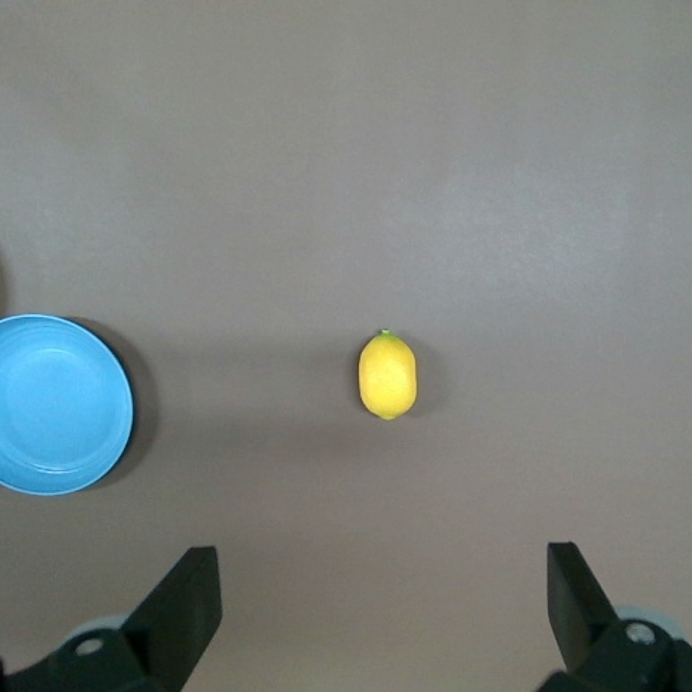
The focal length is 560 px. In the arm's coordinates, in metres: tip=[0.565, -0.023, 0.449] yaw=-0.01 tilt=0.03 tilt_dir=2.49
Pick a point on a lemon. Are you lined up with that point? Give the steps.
Lemon: pixel (385, 375)
Spot straight below the gripper: (415, 368)
Offset right in the picture ~ -0.029 m
Offset up in the picture ~ -0.004 m
Picture right, in the arm's axes = (cos(yaw), sin(yaw)) = (cos(-0.01), sin(-0.01)) = (1.000, -0.010)
Picture up, in the arm's axes = (-sin(yaw), cos(yaw)) = (0.010, 1.000)
Move = offset right * picture right + offset up * picture up = -0.029 * (1.000, -0.010) + (-0.004) * (0.010, 1.000) = (-0.029, -0.004) m
New position = tip + move = (0.565, -0.023) + (-0.029, -0.004) = (0.536, -0.027) m
Length of the move = sqrt((-0.029)**2 + (-0.004)**2) = 0.029 m
Lined up (within 0.02 m)? 0.029 >= 0.02, so no
